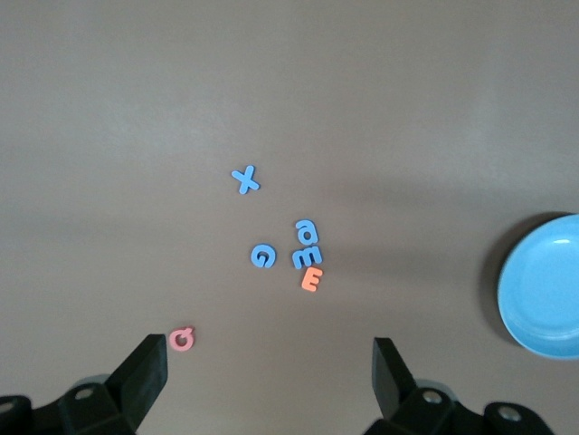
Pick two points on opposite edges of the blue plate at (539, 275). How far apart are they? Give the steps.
True size ~ 17.3 cm
Opposite edges: (538, 227), (538, 353)
Size in pixels = 353 - 227 = 126 px
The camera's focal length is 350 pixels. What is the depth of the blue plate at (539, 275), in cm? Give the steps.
Distance = focal length * true size / size in pixels = 350 * 17.3 / 126 = 48.1 cm
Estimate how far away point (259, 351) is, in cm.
49.7
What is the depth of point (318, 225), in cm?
46.6
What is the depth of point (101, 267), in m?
0.476
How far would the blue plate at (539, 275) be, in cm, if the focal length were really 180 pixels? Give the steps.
Distance = focal length * true size / size in pixels = 180 * 17.3 / 126 = 24.7 cm
